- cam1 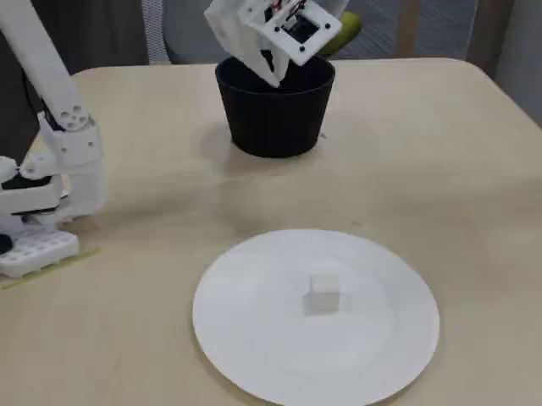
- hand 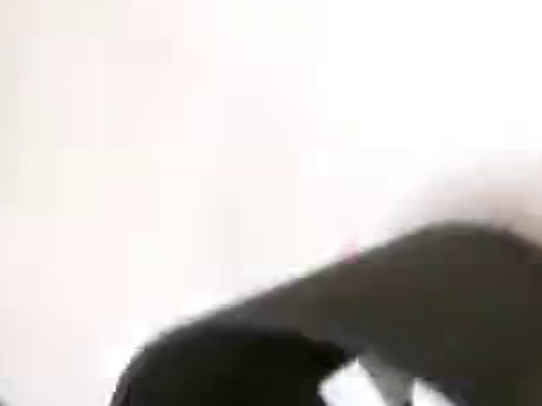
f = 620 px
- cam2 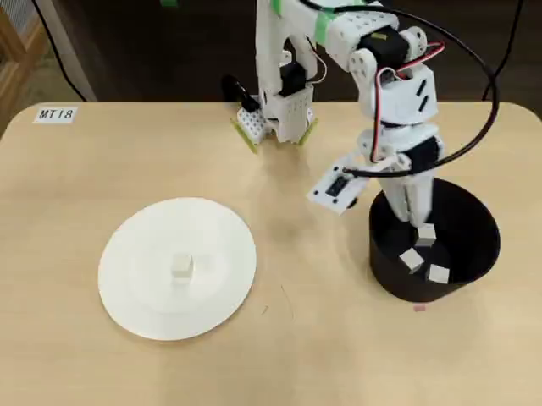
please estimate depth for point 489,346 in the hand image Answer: Its depth is about 12.4 centimeters.
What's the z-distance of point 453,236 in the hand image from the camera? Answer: Roughly 17.6 centimeters.
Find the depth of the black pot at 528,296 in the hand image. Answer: 15.3 centimeters or so.
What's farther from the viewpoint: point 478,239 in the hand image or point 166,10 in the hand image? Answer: It would be point 166,10 in the hand image.
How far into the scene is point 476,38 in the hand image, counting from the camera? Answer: Roughly 18.5 centimeters.
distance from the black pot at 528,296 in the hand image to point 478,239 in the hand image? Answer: Just about 2.9 centimeters.
